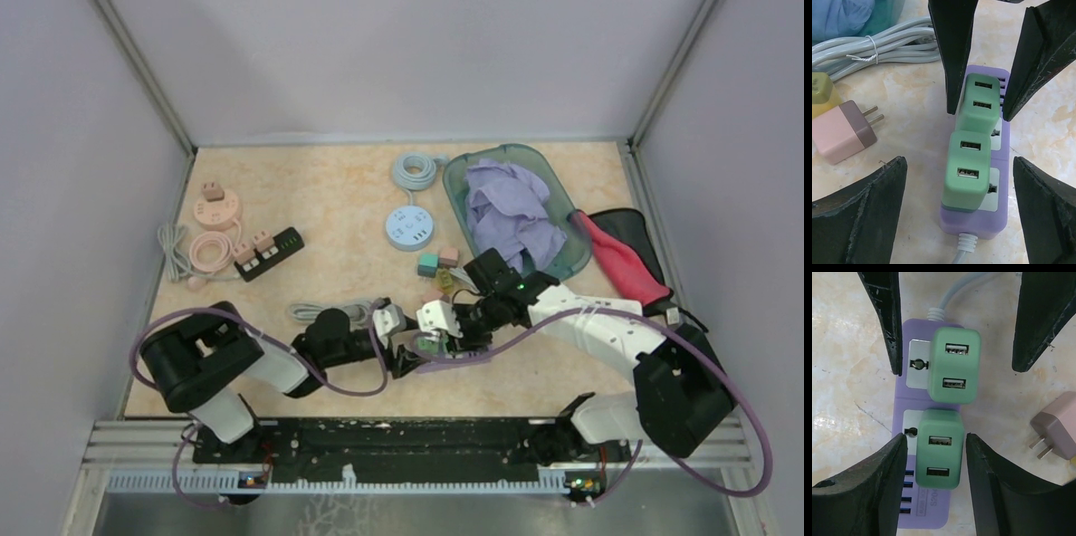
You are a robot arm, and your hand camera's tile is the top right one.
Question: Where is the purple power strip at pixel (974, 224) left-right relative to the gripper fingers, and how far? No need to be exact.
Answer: Right by 0.01 metres

